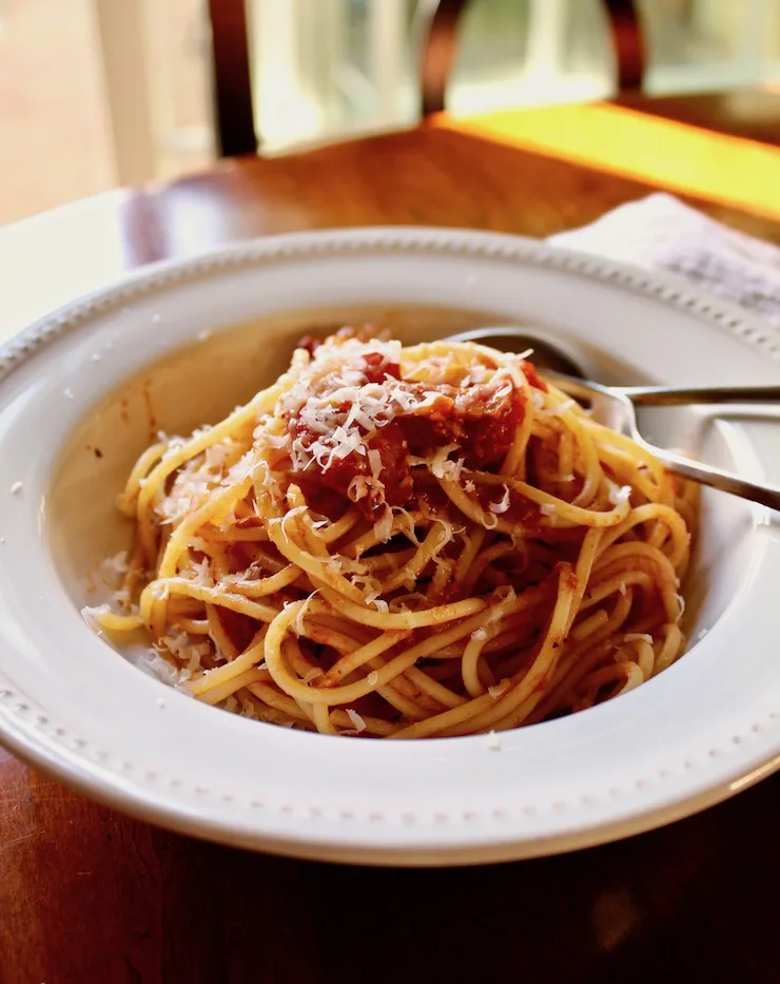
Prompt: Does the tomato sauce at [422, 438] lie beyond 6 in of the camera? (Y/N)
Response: Y

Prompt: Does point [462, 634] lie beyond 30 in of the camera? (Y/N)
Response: N

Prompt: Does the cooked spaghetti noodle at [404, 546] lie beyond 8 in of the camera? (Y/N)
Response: Y

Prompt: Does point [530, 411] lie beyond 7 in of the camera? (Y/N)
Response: Y

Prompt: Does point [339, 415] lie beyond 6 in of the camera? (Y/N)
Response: Y

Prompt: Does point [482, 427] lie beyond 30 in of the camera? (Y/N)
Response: N

